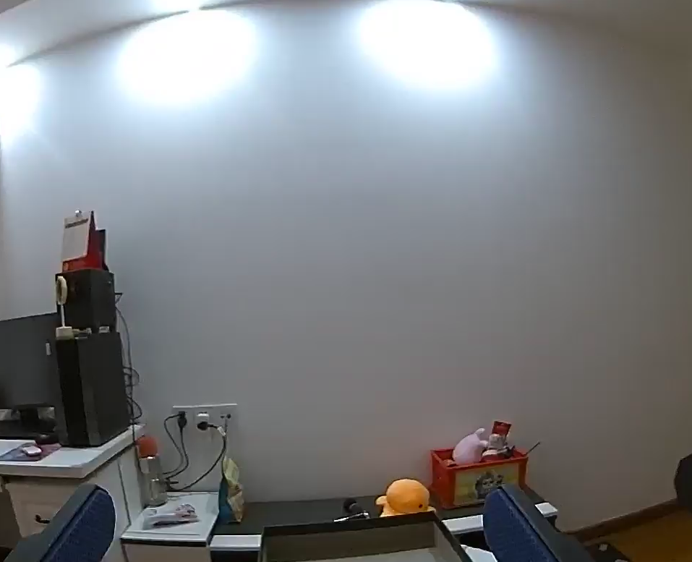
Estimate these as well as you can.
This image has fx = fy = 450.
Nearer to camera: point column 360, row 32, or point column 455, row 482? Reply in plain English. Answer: Point column 455, row 482 is closer.
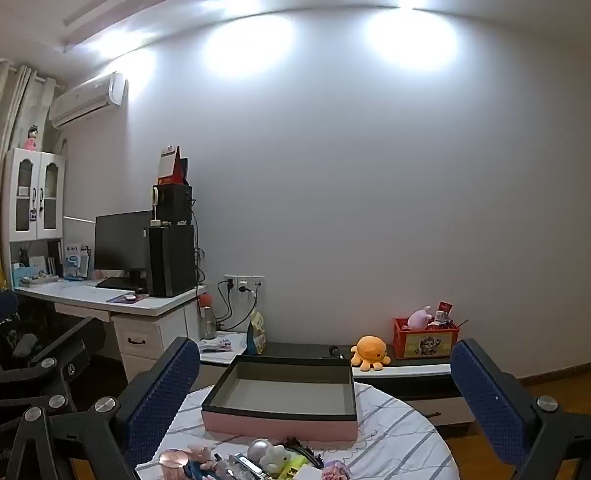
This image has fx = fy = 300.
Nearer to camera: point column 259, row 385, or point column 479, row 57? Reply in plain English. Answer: Point column 259, row 385 is closer.
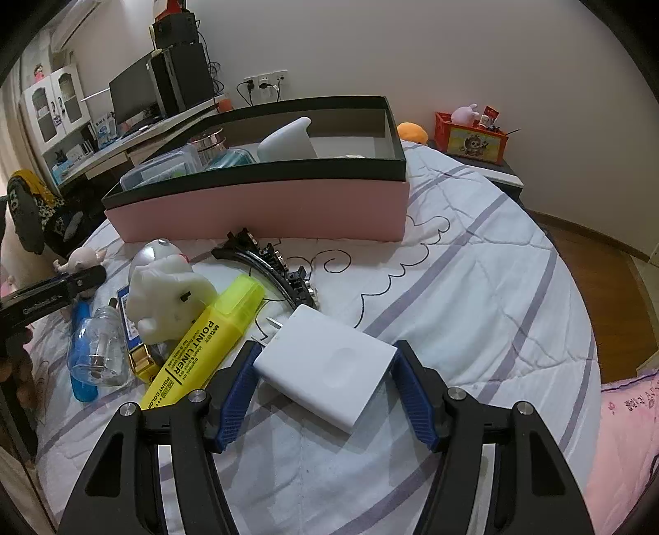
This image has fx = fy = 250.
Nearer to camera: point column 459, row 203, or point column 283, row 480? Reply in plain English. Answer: Point column 283, row 480 is closer.
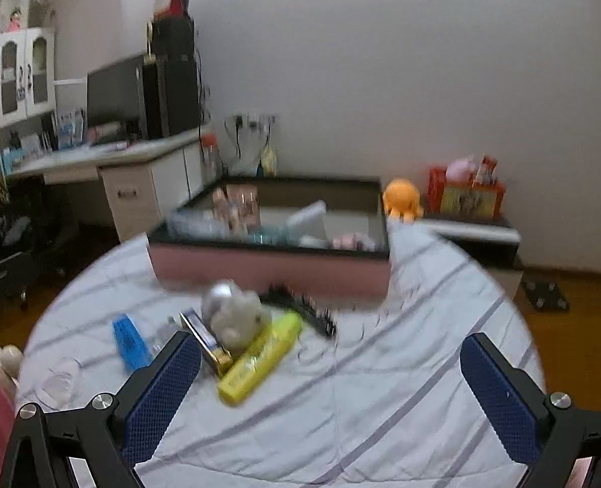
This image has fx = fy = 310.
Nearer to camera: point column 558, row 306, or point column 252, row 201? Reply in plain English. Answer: Point column 252, row 201 is closer.
